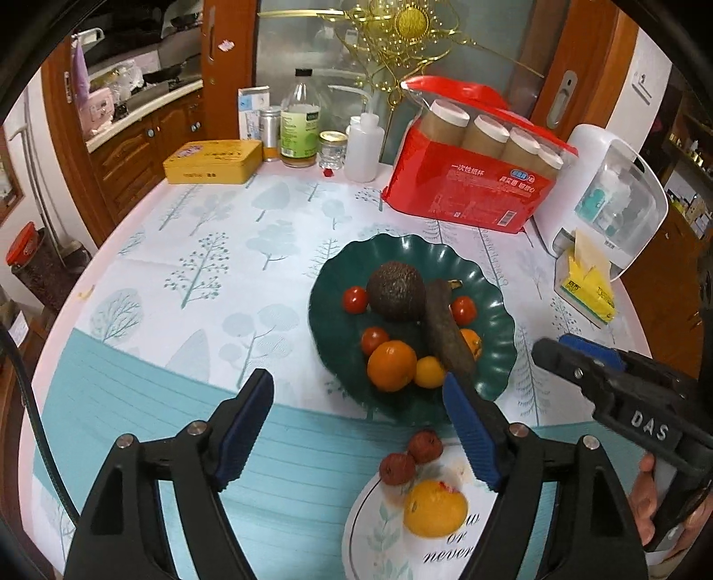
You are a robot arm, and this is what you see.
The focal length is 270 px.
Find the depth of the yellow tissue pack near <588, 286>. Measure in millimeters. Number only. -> 339
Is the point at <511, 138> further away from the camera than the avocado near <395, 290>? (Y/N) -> Y
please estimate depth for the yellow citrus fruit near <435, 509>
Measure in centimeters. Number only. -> 15.9
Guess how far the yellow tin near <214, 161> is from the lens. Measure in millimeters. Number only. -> 387
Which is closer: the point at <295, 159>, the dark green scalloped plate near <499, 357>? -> dark green scalloped plate near <499, 357>
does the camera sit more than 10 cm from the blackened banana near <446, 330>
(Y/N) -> Y
